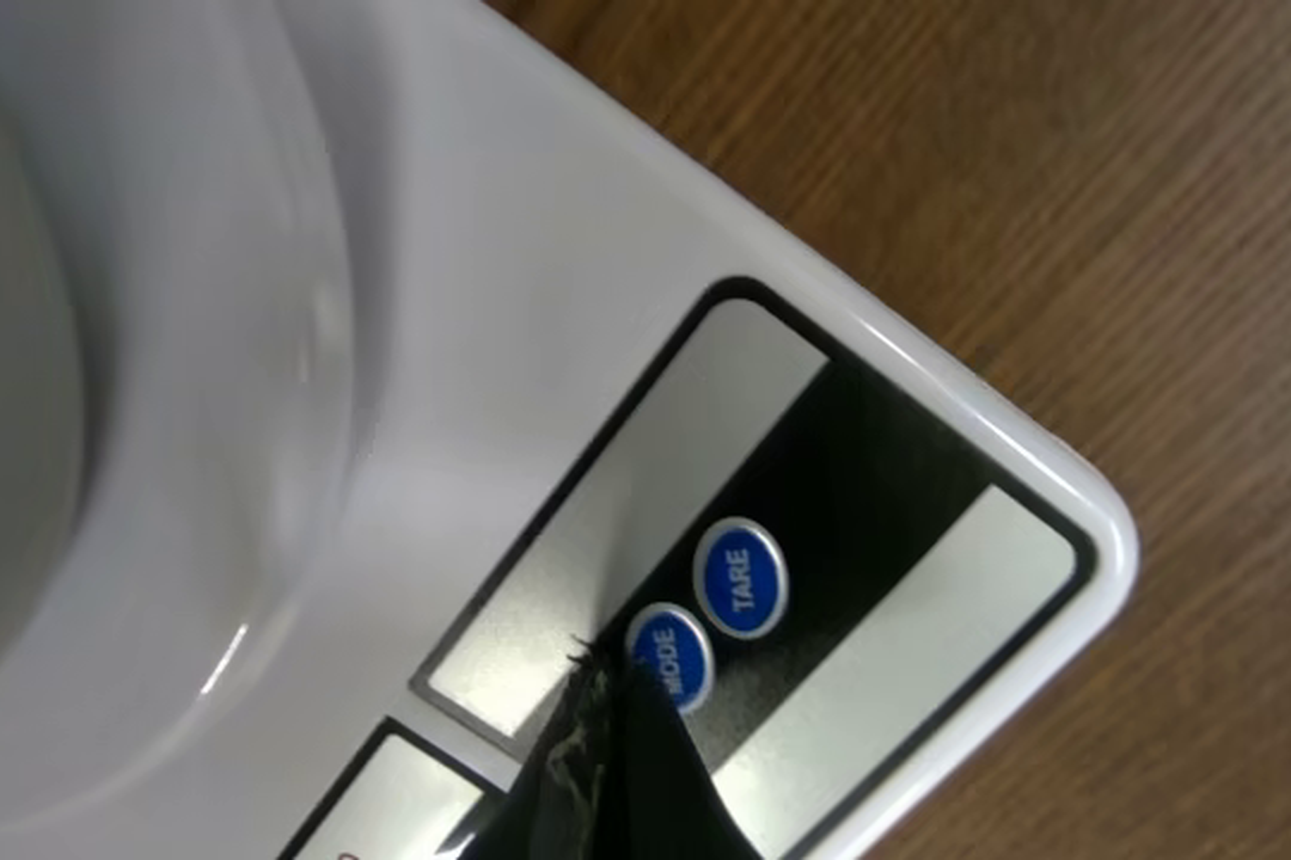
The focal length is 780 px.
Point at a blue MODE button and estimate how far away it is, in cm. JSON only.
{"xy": [668, 653], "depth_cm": 9.7}
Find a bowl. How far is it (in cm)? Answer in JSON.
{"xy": [82, 359], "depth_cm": 8.1}
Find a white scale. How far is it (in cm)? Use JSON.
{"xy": [869, 383], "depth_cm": 8.6}
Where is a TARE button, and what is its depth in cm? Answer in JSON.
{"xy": [737, 576], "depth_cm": 9.3}
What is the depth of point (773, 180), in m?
0.10
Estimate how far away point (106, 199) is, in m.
0.08
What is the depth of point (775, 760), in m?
0.10
